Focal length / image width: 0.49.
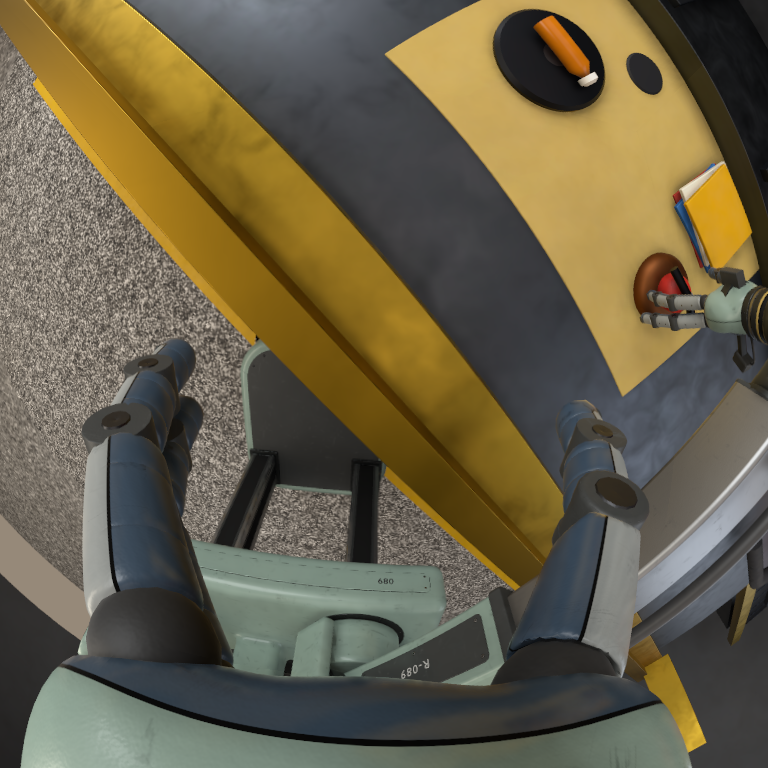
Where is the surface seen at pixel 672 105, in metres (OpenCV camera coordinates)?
(0.426, -0.412, 0.322)

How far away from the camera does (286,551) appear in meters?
1.782

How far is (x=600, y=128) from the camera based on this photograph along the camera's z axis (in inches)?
13.96

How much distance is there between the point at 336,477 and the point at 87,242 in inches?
54.93

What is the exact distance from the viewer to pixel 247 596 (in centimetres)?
45.9

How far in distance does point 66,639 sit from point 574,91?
6.081 meters

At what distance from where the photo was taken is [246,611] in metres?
0.477

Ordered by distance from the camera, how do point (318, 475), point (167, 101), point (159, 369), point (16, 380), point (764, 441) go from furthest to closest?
point (16, 380) → point (318, 475) → point (167, 101) → point (764, 441) → point (159, 369)

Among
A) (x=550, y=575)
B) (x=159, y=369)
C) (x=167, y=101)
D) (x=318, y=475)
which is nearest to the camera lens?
(x=550, y=575)

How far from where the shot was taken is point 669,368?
501mm

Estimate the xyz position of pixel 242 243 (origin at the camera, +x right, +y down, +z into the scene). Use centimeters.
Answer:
(-14.1, -14.0, 33.7)

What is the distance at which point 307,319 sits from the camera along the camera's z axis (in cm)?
37.1

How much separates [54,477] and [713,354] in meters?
2.962

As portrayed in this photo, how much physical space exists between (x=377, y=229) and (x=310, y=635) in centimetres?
55.4

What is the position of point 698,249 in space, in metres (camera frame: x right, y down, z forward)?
(0.481, -0.206, 0.403)

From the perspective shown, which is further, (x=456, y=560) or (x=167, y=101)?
(x=456, y=560)

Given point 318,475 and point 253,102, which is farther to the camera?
point 318,475

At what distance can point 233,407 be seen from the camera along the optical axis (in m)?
1.428

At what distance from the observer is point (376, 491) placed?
1.088m

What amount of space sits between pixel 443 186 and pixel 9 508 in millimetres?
3680

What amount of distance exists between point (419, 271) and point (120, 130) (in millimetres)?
404

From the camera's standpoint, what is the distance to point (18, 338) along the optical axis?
127.1cm

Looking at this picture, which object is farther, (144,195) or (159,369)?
(144,195)
